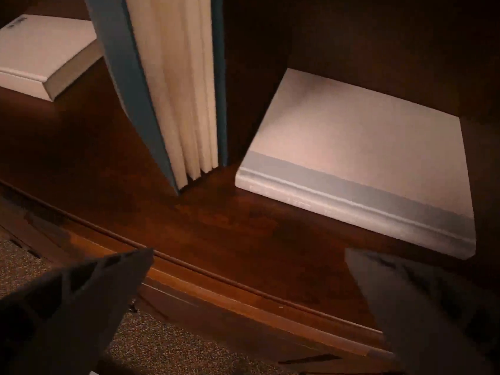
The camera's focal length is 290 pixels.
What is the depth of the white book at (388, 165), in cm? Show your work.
Actual size ≈ 23.6 cm
Edges: (260, 125), (469, 191)
Size in the image = √((469 - 260)² + (191 - 125)²) = 219 px
Depth = focal length · actual size / size in the image = 290 · 23.6 / 219 = 31.3 cm
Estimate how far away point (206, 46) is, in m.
0.191
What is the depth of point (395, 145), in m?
0.308
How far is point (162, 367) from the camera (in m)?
0.816
